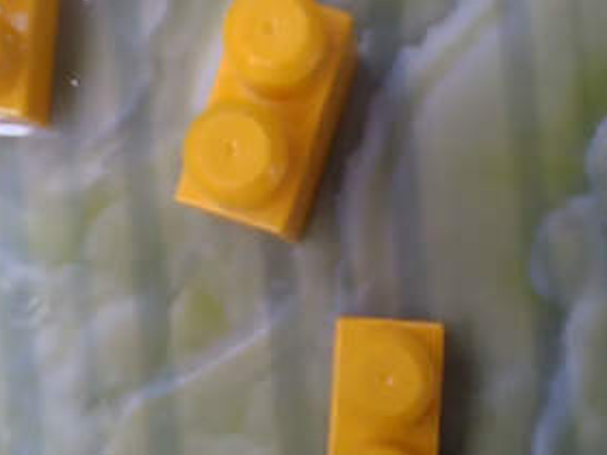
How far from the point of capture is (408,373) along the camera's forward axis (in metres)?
0.26

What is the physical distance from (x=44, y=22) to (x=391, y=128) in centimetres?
10.7

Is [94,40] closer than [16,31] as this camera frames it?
No

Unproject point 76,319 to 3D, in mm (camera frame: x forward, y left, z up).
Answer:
(303, 68, -28)

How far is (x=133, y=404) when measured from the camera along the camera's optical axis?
299mm

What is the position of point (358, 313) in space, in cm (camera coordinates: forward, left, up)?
(29.6, -1.7, -2.6)

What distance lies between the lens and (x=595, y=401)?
0.943 feet

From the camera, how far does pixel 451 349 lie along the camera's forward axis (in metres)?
0.29

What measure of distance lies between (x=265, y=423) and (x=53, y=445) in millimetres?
63

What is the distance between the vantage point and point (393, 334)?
0.855ft

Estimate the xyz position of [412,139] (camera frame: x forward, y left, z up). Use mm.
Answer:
(300, -34, 27)

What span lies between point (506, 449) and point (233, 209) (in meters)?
0.11

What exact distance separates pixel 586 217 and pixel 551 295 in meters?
0.03

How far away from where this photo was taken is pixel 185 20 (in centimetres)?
30.9

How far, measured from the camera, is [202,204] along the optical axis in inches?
10.39

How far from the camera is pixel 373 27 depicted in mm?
304

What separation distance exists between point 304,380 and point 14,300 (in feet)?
0.30

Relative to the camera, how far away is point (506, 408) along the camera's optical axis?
29.0 centimetres

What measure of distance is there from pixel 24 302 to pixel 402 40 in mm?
139
